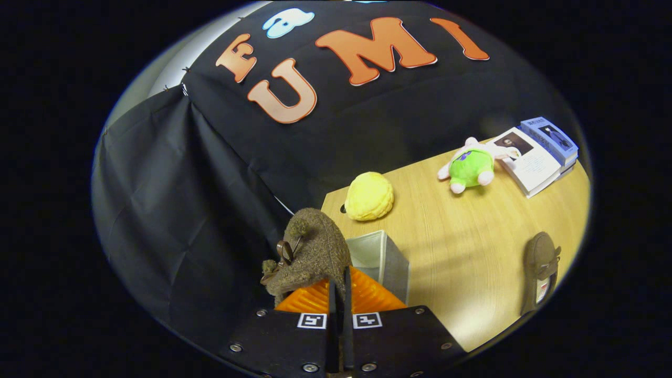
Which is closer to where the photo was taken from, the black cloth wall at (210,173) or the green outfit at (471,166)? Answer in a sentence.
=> In the depth comparison of the black cloth wall at (210,173) and the green outfit at (471,166), the closer one is the green outfit.
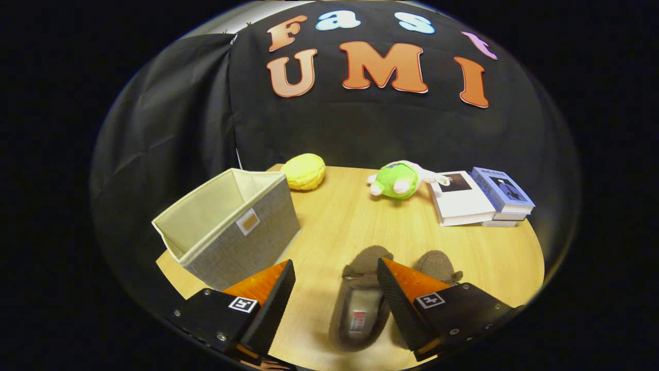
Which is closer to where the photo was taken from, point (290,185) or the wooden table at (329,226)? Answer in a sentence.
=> In the depth comparison of point (290,185) and the wooden table at (329,226), the closer one is the wooden table at (329,226).
